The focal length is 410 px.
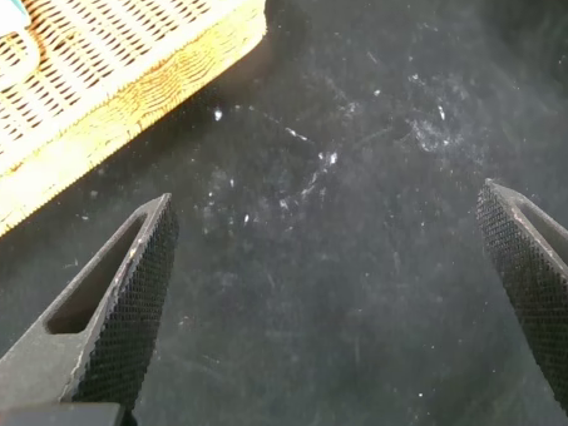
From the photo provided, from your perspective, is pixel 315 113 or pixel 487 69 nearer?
pixel 315 113

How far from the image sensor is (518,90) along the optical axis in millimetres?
336

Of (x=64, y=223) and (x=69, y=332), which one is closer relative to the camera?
(x=69, y=332)

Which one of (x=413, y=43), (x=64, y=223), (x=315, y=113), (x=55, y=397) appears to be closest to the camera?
(x=55, y=397)

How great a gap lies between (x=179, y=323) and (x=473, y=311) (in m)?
0.210

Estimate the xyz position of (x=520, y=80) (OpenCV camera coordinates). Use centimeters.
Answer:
(20.2, -11.3, 33.8)

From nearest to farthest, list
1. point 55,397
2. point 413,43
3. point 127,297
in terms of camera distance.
1. point 55,397
2. point 127,297
3. point 413,43

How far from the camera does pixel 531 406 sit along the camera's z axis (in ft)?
0.934

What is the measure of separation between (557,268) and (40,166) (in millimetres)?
254

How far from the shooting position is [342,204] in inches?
11.76

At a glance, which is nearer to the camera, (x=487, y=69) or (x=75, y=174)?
(x=75, y=174)

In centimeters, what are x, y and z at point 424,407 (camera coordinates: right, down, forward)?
(9.8, 13.5, 27.6)

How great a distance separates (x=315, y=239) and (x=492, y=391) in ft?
0.548

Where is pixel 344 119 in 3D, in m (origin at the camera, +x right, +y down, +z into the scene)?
(0.047, -0.072, 0.312)

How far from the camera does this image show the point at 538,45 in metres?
0.347

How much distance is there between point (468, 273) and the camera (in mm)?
299

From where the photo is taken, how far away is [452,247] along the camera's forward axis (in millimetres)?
302

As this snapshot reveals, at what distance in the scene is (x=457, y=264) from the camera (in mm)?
299

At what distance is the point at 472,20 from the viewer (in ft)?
1.129

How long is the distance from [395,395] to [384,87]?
0.759 ft

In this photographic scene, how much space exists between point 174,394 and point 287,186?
0.159 meters

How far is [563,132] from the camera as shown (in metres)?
0.333

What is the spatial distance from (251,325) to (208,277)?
43 millimetres
